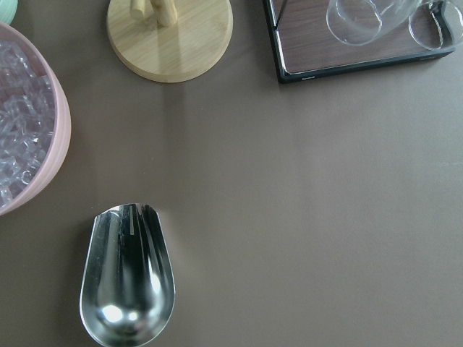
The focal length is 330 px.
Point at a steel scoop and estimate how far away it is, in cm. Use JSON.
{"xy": [126, 288], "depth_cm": 35.6}
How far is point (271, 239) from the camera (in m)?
0.392
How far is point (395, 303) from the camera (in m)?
0.388
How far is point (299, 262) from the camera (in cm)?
39.0
